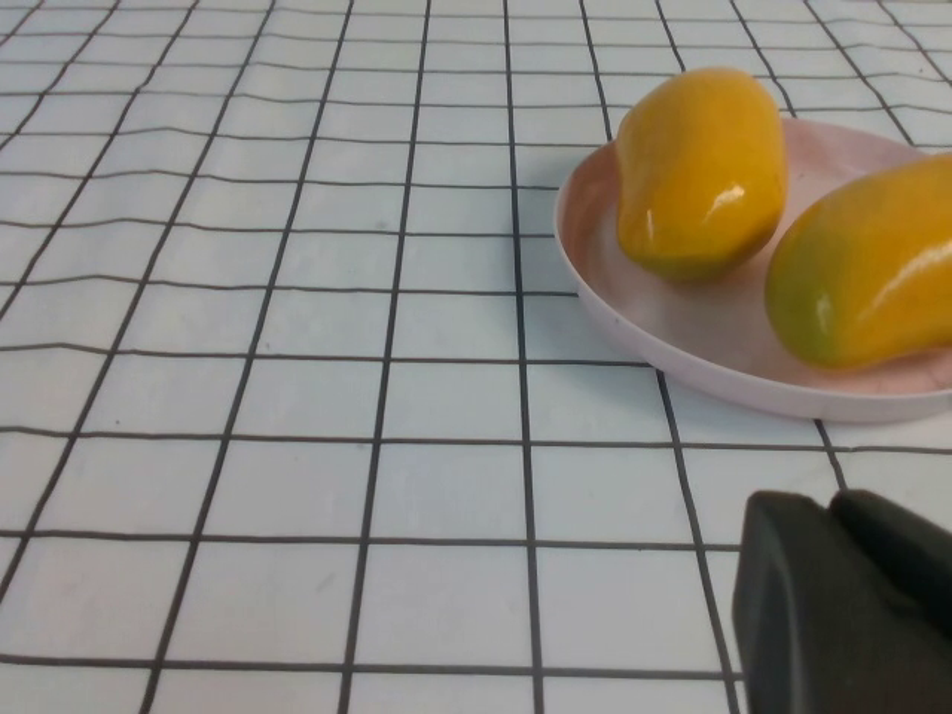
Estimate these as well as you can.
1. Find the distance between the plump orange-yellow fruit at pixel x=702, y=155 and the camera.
30.7 centimetres
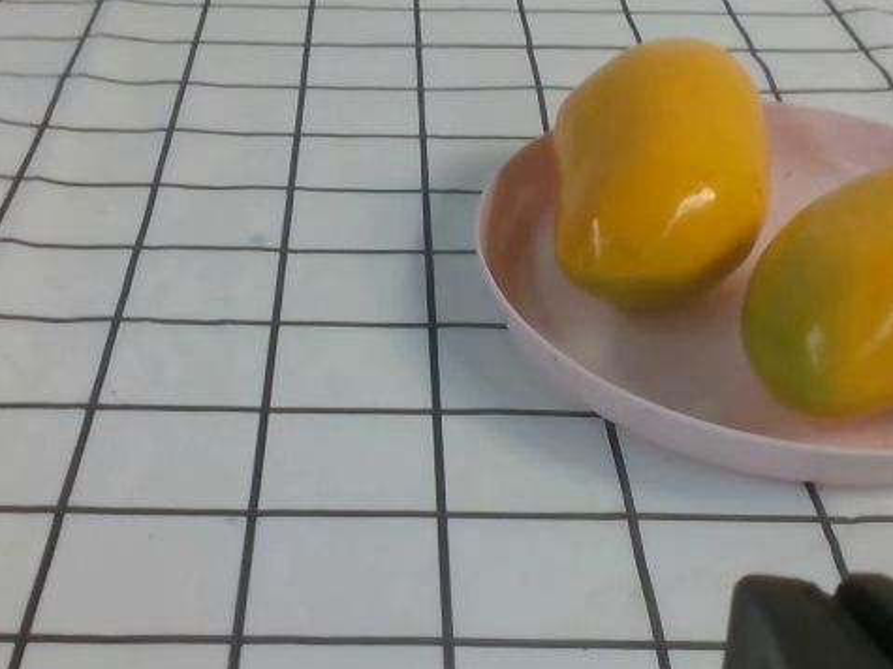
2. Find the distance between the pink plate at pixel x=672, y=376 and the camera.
31.7 centimetres
